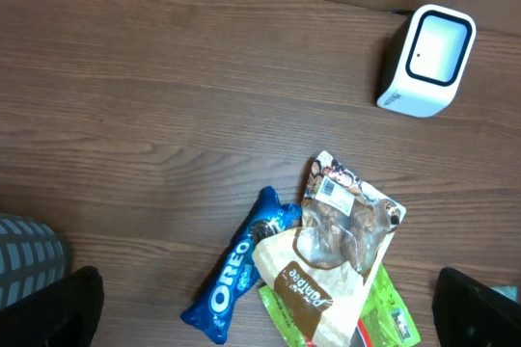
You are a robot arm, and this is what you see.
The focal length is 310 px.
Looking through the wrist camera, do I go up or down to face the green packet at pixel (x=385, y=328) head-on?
Down
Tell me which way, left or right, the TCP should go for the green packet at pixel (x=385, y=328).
Right
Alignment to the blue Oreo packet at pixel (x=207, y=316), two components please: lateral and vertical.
6.4 centimeters left, 23.3 centimeters down
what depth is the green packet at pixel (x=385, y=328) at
40.1 centimeters
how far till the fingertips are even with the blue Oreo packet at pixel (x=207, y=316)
18.0 centimeters
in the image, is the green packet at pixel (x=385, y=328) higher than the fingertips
No
